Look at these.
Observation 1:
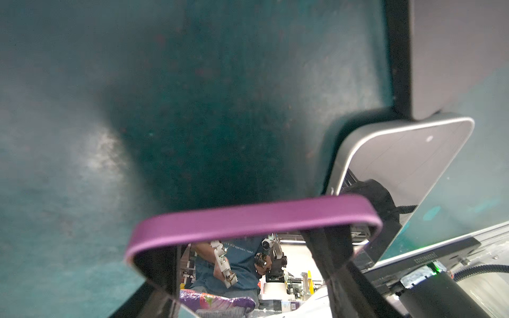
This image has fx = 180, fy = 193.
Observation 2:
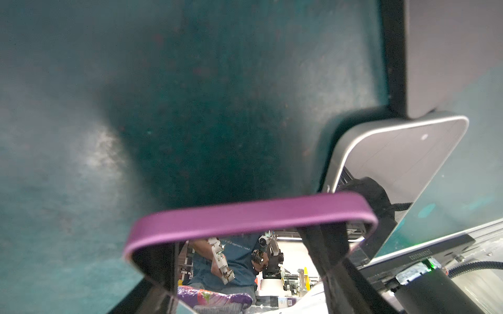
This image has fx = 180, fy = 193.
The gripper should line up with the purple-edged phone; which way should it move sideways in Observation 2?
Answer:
Left.
